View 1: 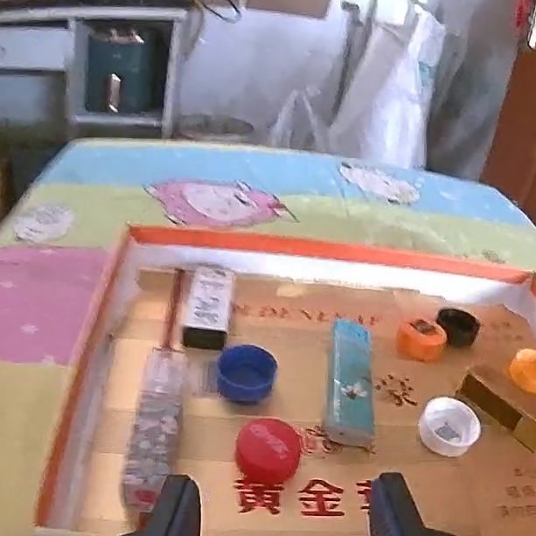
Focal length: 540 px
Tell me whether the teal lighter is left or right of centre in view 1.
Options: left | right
right
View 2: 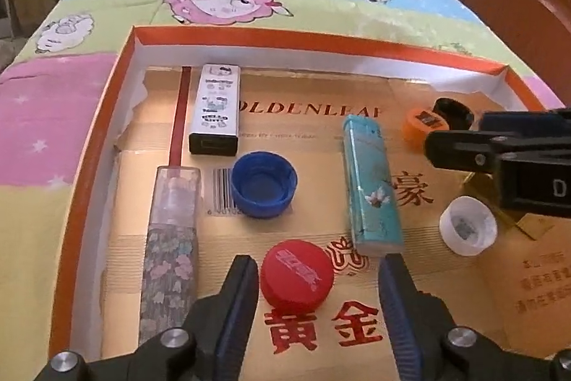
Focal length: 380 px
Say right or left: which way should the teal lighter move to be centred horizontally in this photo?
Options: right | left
left
